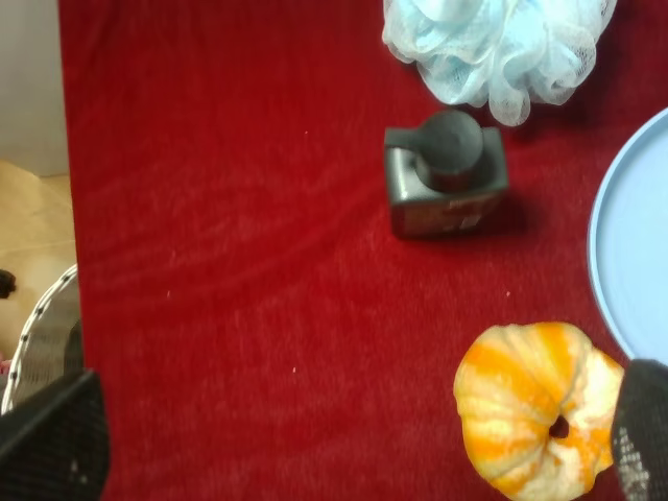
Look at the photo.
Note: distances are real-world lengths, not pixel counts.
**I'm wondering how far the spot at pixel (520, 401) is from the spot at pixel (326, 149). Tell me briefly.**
Looks like 214 mm.

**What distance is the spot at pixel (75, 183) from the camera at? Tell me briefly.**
I'd say 468 mm.

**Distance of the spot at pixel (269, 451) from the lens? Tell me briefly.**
Approximately 416 mm.

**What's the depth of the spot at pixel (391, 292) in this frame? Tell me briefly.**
Looks like 429 mm.

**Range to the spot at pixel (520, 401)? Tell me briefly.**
I'd estimate 362 mm.

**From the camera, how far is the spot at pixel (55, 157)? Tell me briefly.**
It's roughly 1054 mm from the lens.

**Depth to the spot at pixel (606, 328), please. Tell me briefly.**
Roughly 411 mm from the viewpoint.

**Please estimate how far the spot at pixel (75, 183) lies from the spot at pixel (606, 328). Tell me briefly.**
It's about 381 mm.

